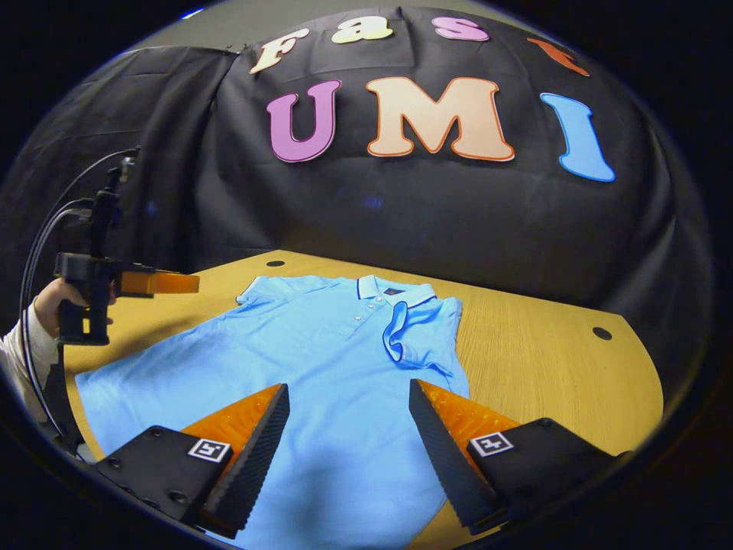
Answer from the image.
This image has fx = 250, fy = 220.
Operator: Quick one: depth of the shirt @ <318, 344> in m? Format: JSON
Robot: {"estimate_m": 0.330}
Operator: Find the distance between the table @ <547, 359> and the camera. (in m) Format: JSON
Robot: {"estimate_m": 0.281}
Operator: i need the depth for the folded sleeve @ <410, 328>
(in m) Format: JSON
Robot: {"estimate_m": 0.357}
Operator: Camera-to-pixel <296, 172> range in m? Format: JSON
Robot: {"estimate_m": 0.668}
Operator: Relative to the camera, is pixel <266, 399> farther off than pixel <449, 278>? Format: JSON
Robot: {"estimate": false}
Operator: is pixel <149, 239> further away than 0.37 metres from cam
Format: JSON
Robot: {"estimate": true}
Operator: Pixel <291, 263> is how far from the camera in m? Format: JSON
Robot: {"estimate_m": 0.684}
